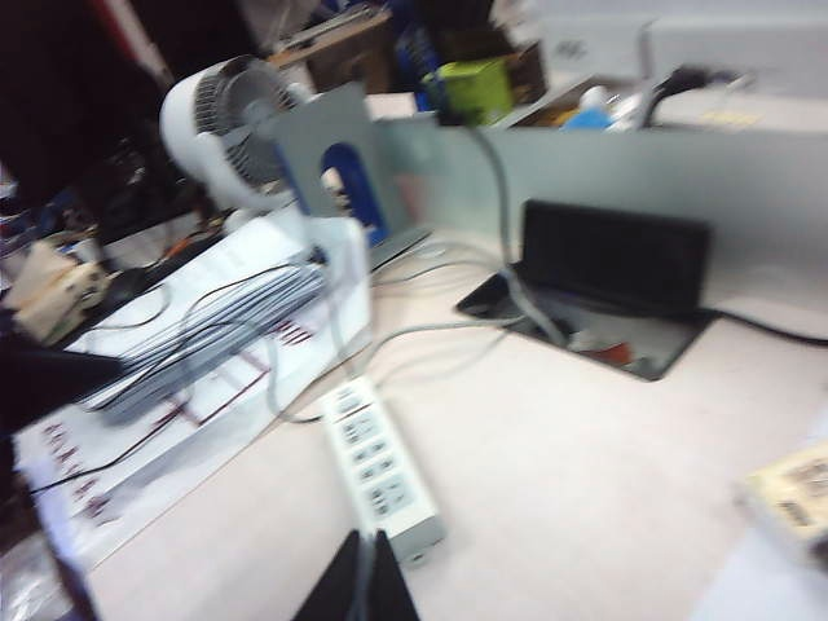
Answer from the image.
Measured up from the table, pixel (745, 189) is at 10.8 centimeters.
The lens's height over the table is 37.6 centimeters.
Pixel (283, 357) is 2.8 centimeters above the table.
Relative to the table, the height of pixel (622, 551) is 0.0 centimeters.
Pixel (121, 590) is 0.0 centimeters above the table.
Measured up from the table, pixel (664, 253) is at 4.8 centimeters.
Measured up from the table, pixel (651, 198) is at 8.8 centimeters.
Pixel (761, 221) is 7.7 centimeters above the table.
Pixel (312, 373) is 1.8 centimeters above the table.
